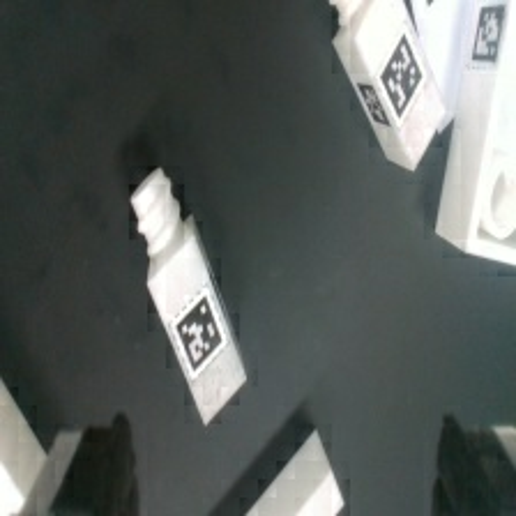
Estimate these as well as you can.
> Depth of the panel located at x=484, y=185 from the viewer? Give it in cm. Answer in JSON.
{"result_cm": 24.3}
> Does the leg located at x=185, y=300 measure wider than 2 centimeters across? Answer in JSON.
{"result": true}
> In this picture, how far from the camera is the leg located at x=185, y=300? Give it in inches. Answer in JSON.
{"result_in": 8.1}
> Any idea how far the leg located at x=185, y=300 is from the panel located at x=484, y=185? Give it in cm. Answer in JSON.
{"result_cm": 20.0}
